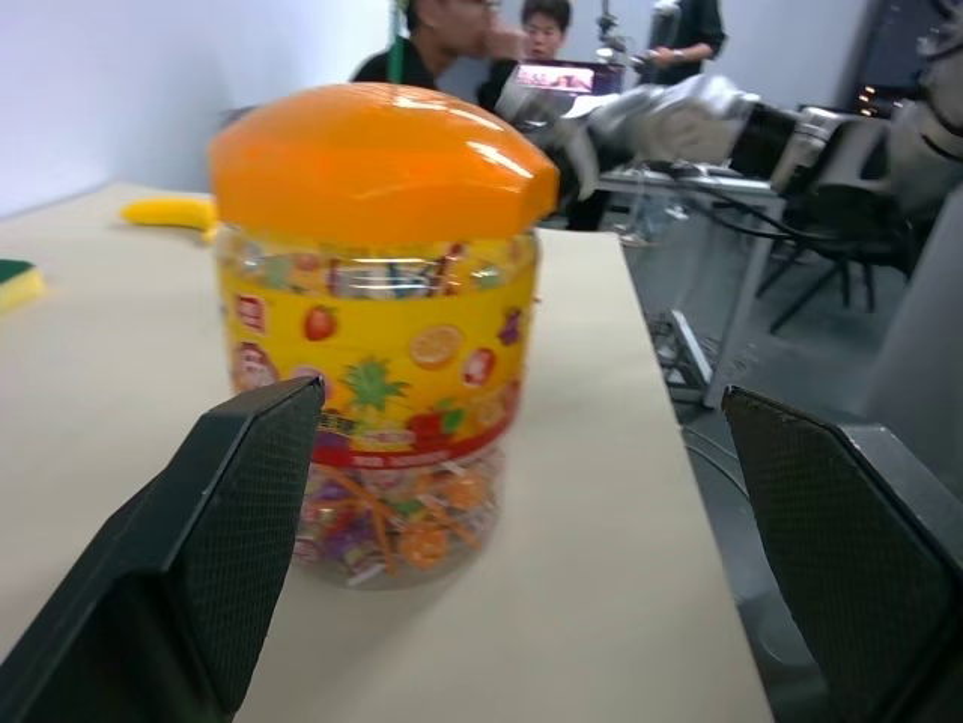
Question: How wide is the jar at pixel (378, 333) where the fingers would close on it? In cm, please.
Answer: 11.8

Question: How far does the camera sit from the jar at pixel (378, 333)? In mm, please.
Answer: 204

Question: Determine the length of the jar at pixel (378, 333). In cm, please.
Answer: 20.4

